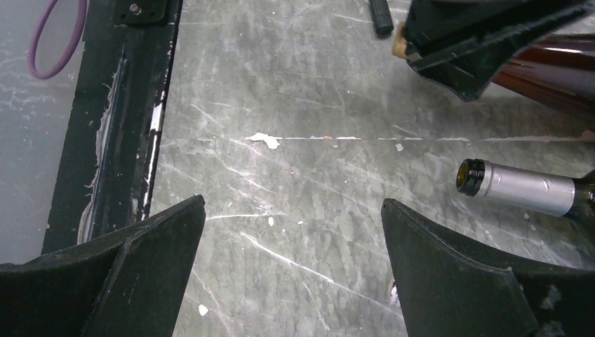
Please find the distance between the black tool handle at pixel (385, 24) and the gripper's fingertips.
24.5 centimeters
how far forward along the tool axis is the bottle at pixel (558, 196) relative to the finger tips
3.5 centimeters
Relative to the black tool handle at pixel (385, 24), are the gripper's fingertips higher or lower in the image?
lower
